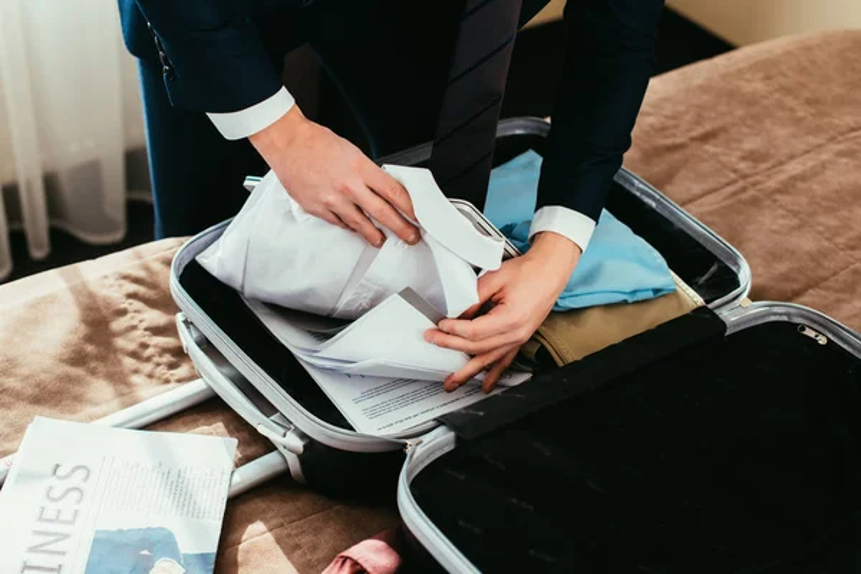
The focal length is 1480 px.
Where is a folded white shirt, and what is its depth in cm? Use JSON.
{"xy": [345, 257], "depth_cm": 135.5}
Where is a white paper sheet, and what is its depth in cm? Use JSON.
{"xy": [396, 401], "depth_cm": 136.9}
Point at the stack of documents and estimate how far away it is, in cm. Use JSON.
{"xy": [378, 363], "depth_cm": 133.1}
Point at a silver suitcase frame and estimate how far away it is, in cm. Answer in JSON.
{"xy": [322, 432], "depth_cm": 129.9}
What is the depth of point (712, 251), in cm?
158.0
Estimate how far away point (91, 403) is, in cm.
142.1
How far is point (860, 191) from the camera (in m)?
1.76
